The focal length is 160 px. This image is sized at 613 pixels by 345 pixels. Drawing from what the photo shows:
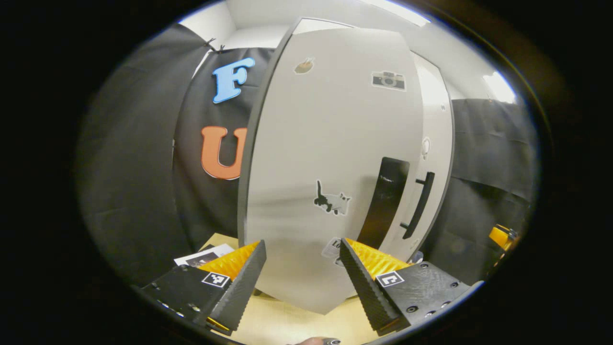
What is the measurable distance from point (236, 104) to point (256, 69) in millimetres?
273

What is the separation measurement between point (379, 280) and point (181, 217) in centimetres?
100.9

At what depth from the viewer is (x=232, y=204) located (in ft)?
2.441

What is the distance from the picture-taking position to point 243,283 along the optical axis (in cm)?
6.9

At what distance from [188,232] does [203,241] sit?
0.126 m

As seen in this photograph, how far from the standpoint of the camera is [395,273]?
6.2 cm

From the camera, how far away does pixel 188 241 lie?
0.690 meters

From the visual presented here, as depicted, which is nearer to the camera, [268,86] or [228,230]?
[268,86]

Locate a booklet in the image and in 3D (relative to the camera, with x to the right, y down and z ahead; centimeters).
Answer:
(206,254), at (-38.7, 34.7, 42.0)

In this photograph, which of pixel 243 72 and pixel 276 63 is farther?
pixel 243 72

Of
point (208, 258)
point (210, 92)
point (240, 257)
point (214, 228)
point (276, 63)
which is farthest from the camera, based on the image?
point (214, 228)

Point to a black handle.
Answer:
(419, 208)

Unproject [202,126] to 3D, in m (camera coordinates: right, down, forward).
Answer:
(-0.549, -0.290, 0.637)

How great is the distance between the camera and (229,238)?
728 mm

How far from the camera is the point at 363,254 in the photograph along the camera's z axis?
103mm

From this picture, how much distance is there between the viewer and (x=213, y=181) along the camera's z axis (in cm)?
70.4

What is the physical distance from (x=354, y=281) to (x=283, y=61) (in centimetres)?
38.1

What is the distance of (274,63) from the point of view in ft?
0.737

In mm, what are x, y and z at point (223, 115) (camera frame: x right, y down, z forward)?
(-431, -350, 659)
